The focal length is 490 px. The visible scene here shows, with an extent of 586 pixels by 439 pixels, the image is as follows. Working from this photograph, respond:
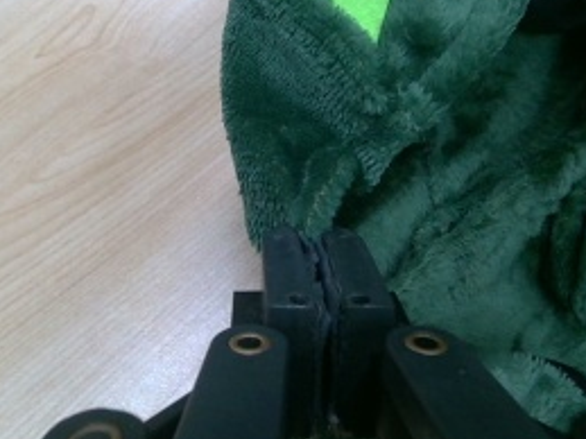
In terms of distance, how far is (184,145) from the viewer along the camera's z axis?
20.3cm

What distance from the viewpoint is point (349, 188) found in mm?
105

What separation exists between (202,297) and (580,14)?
0.144m

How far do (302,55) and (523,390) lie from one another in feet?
0.265

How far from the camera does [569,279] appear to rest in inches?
5.44

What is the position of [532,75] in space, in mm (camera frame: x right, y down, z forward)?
(72, -43, 155)

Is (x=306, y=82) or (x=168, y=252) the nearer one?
(x=306, y=82)

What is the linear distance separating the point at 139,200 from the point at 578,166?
148 mm

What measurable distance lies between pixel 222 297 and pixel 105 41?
13.1 centimetres

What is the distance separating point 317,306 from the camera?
0.260 ft

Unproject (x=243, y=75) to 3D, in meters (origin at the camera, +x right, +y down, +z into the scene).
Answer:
(-0.011, -0.032, 0.111)

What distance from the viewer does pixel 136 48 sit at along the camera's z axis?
22.0 centimetres

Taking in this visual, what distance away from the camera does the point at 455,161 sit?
146 mm

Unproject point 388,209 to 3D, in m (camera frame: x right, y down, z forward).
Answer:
(0.023, -0.002, 0.122)

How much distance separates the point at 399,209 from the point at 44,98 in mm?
166

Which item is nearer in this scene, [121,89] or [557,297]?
[557,297]

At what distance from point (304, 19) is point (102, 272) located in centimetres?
12.6

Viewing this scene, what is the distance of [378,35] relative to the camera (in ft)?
0.328

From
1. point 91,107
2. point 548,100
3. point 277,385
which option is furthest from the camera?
point 91,107

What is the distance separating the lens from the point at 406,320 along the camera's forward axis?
0.280ft

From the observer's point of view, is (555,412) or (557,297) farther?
(557,297)

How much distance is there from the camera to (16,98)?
20.7cm

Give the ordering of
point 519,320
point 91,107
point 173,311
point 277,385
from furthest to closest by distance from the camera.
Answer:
point 91,107 → point 173,311 → point 519,320 → point 277,385
